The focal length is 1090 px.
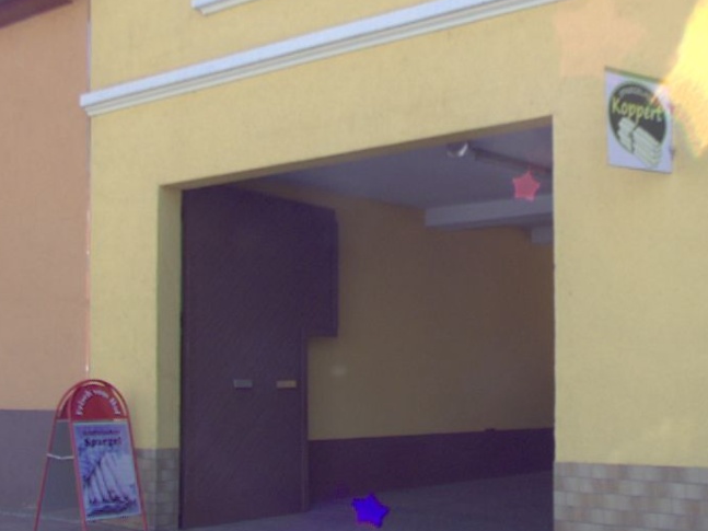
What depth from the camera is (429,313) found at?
14393mm

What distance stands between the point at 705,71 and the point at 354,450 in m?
7.40

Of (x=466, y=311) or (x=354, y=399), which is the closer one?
(x=354, y=399)

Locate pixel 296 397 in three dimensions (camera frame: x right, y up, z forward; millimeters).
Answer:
(-614, -1416, 11941)

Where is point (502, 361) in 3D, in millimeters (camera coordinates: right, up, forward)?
(2141, -1335, 15425)

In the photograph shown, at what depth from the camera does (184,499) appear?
1071 centimetres

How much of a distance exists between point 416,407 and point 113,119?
212 inches

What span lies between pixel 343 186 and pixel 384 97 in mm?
4478

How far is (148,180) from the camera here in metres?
10.7

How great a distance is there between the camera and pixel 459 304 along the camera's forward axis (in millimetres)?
14867

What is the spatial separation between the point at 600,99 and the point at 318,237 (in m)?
5.44

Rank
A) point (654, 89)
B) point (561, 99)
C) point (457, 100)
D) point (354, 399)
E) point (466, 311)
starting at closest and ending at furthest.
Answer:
point (654, 89) → point (561, 99) → point (457, 100) → point (354, 399) → point (466, 311)

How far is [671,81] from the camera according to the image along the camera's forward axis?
7157mm

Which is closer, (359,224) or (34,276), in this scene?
(34,276)

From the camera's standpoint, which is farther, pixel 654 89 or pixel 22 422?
pixel 22 422

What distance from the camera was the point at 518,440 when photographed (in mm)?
15563

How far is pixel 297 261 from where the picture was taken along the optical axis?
12204mm

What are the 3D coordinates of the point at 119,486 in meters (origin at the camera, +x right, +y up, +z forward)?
(-2.15, -2.00, 10.20)

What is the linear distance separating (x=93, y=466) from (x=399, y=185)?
16.7 feet

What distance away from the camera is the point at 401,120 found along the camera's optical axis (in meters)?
8.70

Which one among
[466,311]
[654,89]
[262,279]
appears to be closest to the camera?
[654,89]

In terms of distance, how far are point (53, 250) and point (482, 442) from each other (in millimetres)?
6407

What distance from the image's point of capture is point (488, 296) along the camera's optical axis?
1532cm
